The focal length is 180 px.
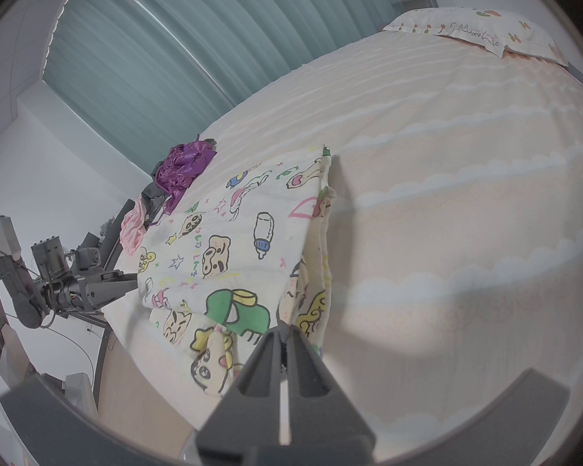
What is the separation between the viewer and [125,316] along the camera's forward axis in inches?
10.66

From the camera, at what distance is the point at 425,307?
8.0 centimetres

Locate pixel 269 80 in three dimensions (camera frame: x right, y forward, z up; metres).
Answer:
(-0.153, 1.125, 1.199)

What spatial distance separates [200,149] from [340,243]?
0.563 meters

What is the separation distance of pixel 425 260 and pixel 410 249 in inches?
0.46

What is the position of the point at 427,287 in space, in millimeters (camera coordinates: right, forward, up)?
(78, 85, -30)

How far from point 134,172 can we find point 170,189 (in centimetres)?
223.3

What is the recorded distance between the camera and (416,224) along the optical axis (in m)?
0.106

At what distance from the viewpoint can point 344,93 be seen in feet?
0.890

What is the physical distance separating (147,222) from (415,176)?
764 mm

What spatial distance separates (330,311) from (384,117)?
219 mm

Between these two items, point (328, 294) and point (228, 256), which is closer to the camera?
point (328, 294)

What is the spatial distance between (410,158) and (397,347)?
0.480 ft

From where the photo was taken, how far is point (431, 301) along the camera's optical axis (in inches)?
3.15

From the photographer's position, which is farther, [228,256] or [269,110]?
[269,110]

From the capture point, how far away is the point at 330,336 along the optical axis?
3.83 inches

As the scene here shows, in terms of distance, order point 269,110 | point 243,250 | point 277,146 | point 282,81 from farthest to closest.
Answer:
point 282,81 > point 269,110 > point 277,146 > point 243,250

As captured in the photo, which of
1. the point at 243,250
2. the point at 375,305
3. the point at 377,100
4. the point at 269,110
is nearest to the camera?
the point at 375,305

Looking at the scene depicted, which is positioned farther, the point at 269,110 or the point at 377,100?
the point at 269,110

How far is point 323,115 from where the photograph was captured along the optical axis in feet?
0.846

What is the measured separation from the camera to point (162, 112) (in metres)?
1.270

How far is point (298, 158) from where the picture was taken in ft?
0.512

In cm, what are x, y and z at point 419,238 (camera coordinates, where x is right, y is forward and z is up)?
(8.2, 10.1, -0.3)
